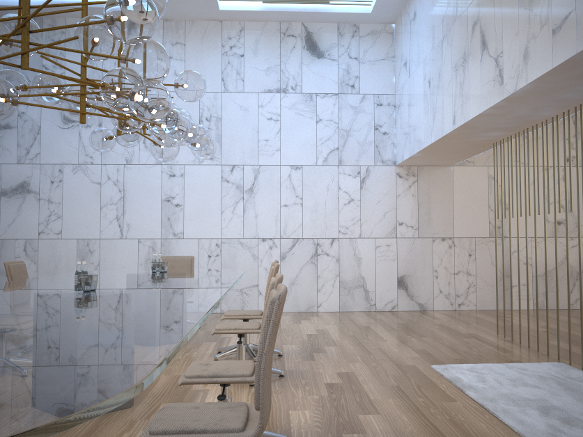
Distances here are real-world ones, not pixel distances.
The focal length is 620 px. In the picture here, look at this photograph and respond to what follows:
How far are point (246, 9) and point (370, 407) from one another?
7572mm

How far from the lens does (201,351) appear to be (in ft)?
22.2

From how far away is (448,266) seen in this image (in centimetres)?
1058

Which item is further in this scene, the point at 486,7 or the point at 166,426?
the point at 486,7

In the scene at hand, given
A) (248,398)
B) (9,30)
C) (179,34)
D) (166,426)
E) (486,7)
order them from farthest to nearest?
(179,34) → (486,7) → (248,398) → (9,30) → (166,426)

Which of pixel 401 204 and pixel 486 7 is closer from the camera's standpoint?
pixel 486 7

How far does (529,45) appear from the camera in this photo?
5.06m

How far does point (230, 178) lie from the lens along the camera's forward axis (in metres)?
10.5

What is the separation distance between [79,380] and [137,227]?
907 centimetres

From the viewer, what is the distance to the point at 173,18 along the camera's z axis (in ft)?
34.6

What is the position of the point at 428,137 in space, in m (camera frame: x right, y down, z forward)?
(1.88, -1.11, 8.38)

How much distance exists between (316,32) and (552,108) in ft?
18.2

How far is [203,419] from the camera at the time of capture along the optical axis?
256 centimetres

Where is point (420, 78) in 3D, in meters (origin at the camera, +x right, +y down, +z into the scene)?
(1.87, -2.02, 8.85)

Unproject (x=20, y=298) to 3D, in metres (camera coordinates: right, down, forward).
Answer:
(-1.72, 0.51, 4.01)

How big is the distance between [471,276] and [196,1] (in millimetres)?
6463

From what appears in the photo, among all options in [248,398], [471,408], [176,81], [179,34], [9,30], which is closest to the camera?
[9,30]

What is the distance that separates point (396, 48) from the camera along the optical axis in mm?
10536

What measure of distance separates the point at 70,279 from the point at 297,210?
507 cm

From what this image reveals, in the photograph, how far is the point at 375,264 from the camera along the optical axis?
10545mm

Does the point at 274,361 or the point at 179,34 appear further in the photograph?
the point at 179,34

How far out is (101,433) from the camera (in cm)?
390

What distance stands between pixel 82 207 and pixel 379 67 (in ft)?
18.3
